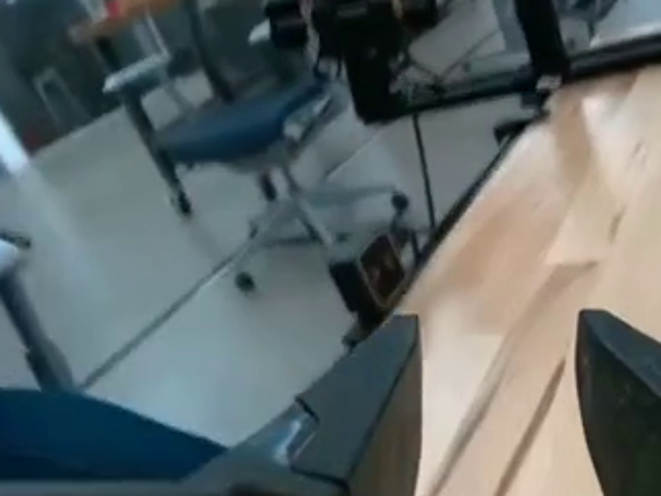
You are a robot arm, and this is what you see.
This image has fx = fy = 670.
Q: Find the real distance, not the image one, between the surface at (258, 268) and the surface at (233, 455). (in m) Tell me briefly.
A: My estimate is 2.40 m.
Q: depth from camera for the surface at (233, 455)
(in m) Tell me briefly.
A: Somewhere near 0.07 m.
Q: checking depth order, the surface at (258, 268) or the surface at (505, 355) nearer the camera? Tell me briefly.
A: The surface at (505, 355) is closest.
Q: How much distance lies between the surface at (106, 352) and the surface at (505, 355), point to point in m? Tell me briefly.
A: My estimate is 2.15 m.
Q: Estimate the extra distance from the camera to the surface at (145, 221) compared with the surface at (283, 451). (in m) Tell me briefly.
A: The surface at (145, 221) sits 3.41 m further back.
